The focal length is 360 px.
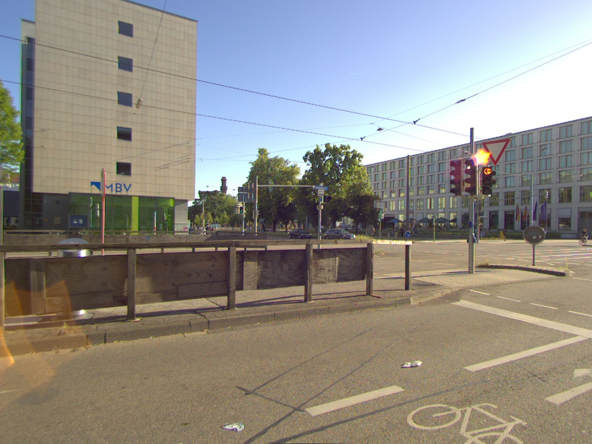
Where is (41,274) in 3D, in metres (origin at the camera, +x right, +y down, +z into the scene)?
(-3.17, 0.63, 4.64)

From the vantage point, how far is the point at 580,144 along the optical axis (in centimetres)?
7112

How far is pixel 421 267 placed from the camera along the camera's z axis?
12511mm

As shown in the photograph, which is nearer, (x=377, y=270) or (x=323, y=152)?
(x=377, y=270)

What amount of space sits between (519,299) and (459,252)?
13.5 metres

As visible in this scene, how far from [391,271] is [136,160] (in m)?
32.6

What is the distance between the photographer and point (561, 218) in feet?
241

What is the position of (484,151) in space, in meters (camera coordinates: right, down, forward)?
(5.56, -1.98, 10.58)

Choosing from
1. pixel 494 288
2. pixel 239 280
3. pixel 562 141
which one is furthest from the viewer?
pixel 562 141

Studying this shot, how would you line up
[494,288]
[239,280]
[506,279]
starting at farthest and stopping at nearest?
[506,279]
[494,288]
[239,280]

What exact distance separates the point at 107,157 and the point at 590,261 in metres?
37.6

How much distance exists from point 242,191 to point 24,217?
28.5 m

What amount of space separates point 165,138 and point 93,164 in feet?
23.7

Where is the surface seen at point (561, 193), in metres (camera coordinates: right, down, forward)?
(54.59, -5.59, 73.42)

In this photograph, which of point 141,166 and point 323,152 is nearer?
point 141,166

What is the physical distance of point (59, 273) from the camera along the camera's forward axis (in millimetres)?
4756

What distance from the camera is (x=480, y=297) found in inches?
296

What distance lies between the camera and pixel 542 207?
234ft

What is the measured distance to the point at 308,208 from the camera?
72.1 metres

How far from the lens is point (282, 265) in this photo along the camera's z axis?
629 centimetres

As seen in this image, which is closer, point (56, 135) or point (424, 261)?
point (424, 261)

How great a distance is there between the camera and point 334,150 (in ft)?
216

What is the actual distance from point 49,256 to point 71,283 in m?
0.43
